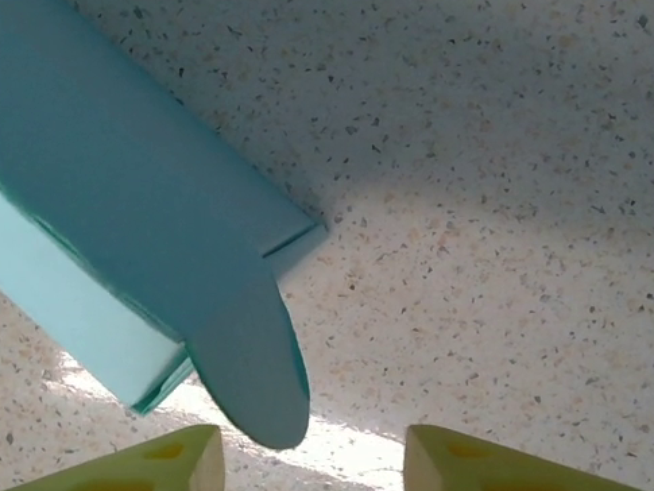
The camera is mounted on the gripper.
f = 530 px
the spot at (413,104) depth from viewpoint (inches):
8.0
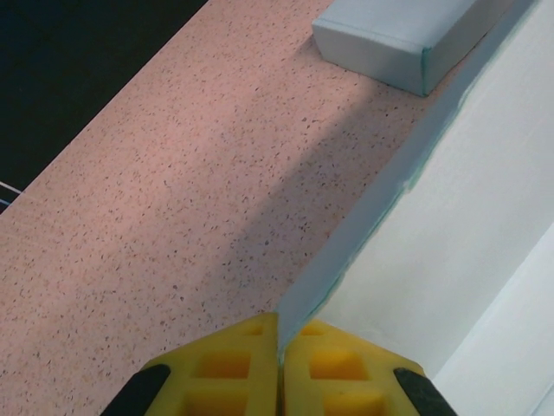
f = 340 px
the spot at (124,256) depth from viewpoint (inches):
11.5
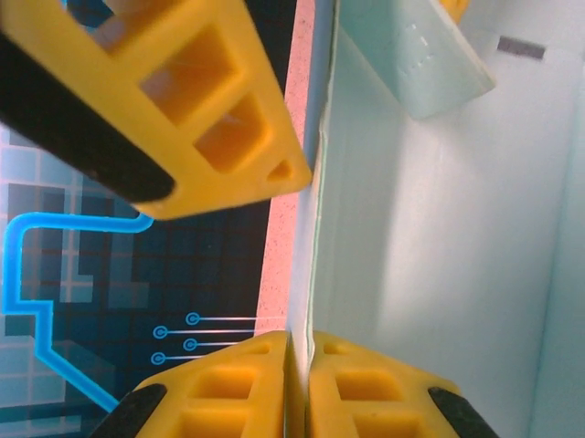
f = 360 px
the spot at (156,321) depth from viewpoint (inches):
17.8
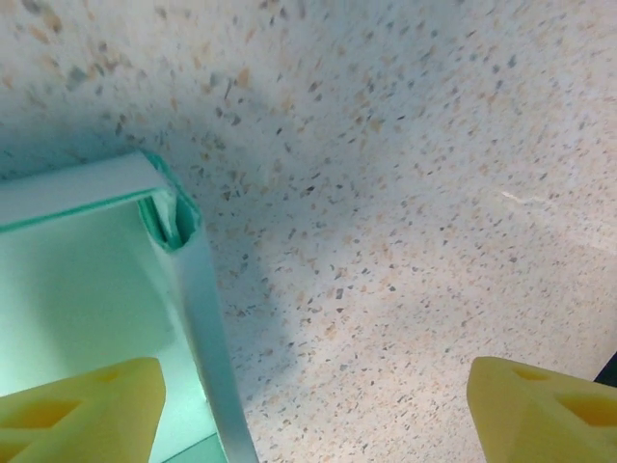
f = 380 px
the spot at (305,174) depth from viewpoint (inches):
4.3
